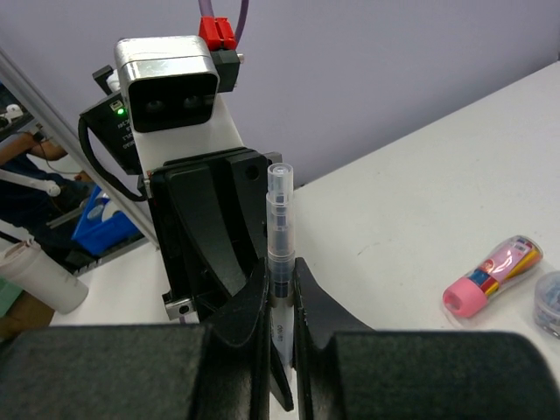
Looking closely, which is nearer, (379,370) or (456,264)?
(379,370)

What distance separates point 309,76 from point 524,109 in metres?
0.437

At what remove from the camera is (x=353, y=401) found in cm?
3.1

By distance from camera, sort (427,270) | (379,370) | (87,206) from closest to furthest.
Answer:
(379,370), (427,270), (87,206)

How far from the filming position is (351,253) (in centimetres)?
59.5

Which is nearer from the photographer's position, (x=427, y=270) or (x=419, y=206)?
(x=427, y=270)

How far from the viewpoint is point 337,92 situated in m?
0.744

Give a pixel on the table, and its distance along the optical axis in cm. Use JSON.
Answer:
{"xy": [420, 192], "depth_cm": 63.1}

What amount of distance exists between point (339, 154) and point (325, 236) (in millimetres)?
266

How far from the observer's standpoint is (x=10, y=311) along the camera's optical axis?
79.96 inches

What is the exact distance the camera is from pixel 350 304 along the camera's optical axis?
1.715 feet

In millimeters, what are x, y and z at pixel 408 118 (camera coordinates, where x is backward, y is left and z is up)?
(-812, -287, 229)

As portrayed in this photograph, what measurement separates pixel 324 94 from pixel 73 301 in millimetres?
744

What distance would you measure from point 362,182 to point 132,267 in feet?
1.909

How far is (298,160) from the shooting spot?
82.0 centimetres

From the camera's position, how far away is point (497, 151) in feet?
2.052

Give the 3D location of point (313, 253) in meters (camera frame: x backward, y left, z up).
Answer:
(-0.632, -0.049, -0.069)

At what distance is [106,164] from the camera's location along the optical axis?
72.6cm
